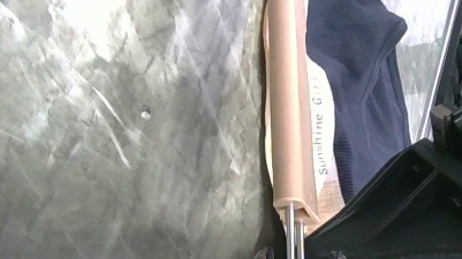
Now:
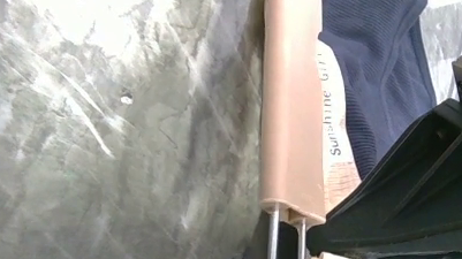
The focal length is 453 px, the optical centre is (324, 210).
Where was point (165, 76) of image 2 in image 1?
[179, 95]
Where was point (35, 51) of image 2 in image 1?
[72, 65]
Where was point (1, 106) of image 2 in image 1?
[39, 114]
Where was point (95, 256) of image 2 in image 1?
[107, 258]
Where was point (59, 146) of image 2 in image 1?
[84, 154]
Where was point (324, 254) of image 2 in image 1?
out of view
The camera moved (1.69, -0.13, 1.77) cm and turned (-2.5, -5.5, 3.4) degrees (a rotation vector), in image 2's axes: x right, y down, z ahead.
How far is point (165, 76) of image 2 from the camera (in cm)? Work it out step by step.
Same point in image 1: (179, 95)
Lens distortion: small
Corrected for the turn = (179, 95) rotated by (2.5, 5.5, -3.4) degrees = (217, 84)
Parallax in x = 217 − 165 = 52 px
Pixels from centre = 217 − 324 = -107 px
Depth = (focal length × move right − pixels from centre × move ahead) / parallax = (453 × 1.69 − (-107) × 1.77) / 52 = (765.57 − (-189.39)) / 52 = 954.96 / 52 = 18.4 cm
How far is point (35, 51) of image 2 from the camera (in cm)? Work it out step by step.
Same point in image 1: (72, 65)
Lens distortion: too large to triangulate
Depth ≈ 14.3 cm
